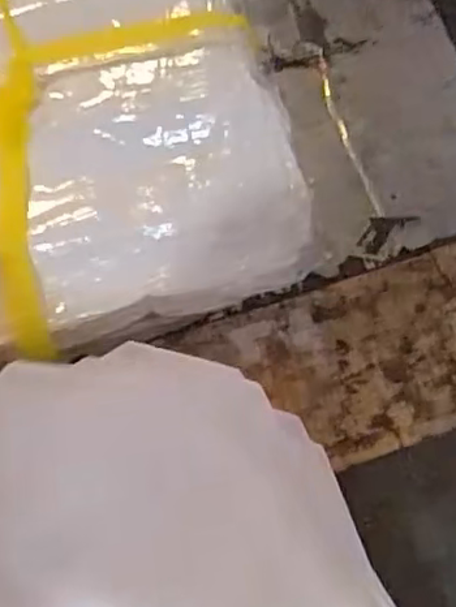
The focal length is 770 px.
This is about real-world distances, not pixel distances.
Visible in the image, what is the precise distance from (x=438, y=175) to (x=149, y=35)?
275 millimetres

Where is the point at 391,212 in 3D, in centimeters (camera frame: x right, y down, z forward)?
(14.4, -8.0, 67.1)

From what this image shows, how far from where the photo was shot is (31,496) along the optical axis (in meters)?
0.410

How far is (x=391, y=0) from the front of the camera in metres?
0.750

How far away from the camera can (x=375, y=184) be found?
683mm

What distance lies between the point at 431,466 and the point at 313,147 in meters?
0.301

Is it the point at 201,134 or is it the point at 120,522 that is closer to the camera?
the point at 120,522

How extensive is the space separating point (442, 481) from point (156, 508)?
29.4cm

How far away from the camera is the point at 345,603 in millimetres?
341

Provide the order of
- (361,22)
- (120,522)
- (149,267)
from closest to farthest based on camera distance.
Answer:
1. (120,522)
2. (149,267)
3. (361,22)

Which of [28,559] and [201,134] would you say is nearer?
[28,559]

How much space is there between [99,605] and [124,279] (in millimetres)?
244

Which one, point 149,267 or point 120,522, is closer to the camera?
point 120,522

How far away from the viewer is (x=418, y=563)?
0.576 meters

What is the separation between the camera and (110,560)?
39.5 cm

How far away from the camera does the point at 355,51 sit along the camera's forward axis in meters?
0.734

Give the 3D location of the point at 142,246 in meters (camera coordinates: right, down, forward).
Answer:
(-0.063, -0.042, 0.578)

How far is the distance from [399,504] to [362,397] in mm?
88

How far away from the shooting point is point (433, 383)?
0.621 m

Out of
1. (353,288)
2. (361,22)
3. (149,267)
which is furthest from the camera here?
(361,22)

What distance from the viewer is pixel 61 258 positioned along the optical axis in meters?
0.571

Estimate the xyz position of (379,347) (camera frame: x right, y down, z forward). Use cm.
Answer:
(12.7, 3.6, 63.9)

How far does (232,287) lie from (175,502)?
0.800ft
